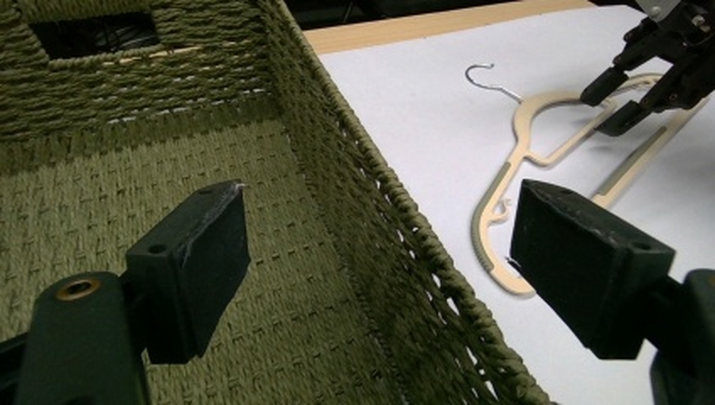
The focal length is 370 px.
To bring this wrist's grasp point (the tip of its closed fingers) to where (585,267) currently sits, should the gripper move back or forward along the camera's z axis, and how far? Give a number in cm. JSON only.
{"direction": "back", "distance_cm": 3.3}

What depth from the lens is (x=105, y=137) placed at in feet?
1.057

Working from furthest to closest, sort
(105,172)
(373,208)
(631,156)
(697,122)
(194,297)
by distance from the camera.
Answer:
1. (697,122)
2. (631,156)
3. (105,172)
4. (373,208)
5. (194,297)

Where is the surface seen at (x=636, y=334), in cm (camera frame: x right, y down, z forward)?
(5.7, 2.7, 7.5)

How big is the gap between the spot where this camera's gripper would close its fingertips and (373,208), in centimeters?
7.0

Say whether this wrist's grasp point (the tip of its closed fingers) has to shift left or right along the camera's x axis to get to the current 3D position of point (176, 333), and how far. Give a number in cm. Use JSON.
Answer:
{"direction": "left", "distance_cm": 4.6}

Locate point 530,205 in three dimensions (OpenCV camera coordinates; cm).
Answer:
(4.5, 0.1, 9.6)

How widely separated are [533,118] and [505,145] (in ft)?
0.206

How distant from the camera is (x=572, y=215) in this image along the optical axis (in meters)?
0.083

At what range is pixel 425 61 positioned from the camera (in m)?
0.447

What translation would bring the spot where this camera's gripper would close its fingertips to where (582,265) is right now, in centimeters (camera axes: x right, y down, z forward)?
(3.9, 1.2, -3.2)

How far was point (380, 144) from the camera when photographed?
34.8cm

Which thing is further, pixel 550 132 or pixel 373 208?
pixel 550 132

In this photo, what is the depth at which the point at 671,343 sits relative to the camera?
0.067 metres

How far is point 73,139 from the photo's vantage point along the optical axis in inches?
12.53

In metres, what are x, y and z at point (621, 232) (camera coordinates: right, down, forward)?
(0.055, 0.006, 0.076)

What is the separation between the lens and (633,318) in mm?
74

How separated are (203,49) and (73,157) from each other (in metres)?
0.142

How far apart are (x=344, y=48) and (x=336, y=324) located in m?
0.370

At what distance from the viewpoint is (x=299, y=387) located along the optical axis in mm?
209

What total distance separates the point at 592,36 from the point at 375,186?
20.86 inches

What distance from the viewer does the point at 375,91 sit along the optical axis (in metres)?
0.401

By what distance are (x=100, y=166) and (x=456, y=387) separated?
12.39 inches

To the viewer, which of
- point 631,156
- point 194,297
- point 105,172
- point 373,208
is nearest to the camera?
point 194,297

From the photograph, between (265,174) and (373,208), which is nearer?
(373,208)

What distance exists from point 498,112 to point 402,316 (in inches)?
11.46
